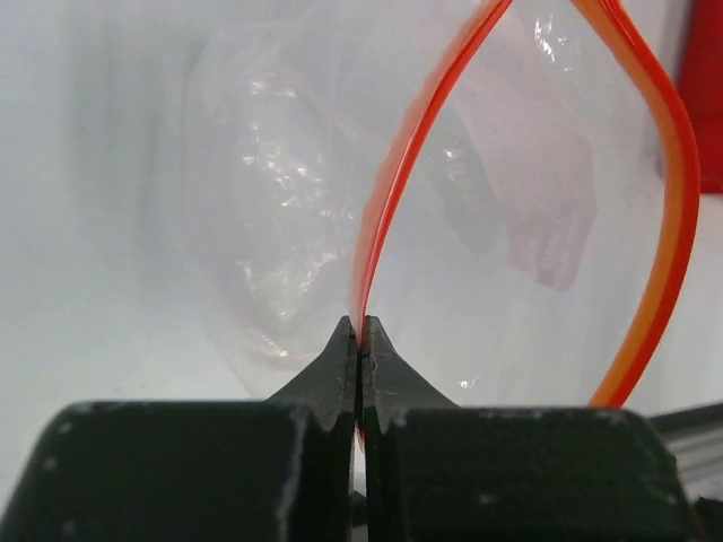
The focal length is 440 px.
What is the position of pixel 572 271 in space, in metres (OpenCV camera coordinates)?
(0.204, 0.001, 0.419)

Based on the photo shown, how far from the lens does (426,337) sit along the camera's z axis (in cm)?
35.8

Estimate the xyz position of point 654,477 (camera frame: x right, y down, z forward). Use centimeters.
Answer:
(2.1, 1.5, 3.1)

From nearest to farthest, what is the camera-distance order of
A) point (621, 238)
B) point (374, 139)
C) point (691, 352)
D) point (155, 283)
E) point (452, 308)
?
1. point (155, 283)
2. point (374, 139)
3. point (452, 308)
4. point (621, 238)
5. point (691, 352)

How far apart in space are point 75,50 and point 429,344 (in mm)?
303

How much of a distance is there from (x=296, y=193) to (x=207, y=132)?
0.067 m

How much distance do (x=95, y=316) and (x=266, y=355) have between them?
0.352 feet

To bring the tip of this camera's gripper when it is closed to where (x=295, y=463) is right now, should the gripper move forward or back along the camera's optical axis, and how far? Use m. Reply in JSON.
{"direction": "back", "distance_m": 0.116}

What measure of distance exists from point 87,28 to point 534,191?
0.340 meters

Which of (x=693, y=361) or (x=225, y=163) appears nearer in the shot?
(x=225, y=163)

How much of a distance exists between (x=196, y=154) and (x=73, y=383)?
0.513ft

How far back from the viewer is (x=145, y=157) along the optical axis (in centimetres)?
26.3

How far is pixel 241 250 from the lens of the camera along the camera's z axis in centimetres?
29.3

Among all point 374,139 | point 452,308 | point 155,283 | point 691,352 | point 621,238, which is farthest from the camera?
point 691,352

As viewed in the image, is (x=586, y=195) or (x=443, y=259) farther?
(x=586, y=195)

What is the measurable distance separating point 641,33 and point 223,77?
1.305ft

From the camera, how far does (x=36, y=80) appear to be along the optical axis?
0.234 meters

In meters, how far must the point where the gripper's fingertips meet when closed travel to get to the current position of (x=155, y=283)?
0.178

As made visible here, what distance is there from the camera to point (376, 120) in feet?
1.029

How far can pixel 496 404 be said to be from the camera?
402mm

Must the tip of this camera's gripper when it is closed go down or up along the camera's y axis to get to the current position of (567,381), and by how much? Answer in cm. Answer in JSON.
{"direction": "down", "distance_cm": 9.4}

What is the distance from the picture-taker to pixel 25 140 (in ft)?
0.772

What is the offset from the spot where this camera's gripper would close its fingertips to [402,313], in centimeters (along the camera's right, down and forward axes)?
(3.5, 1.6, 19.6)

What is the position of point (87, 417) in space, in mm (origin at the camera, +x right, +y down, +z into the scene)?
(-21, 11, 34)

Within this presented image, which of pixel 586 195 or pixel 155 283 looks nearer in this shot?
pixel 155 283

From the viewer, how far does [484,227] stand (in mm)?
366

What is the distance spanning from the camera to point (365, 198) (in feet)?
1.049
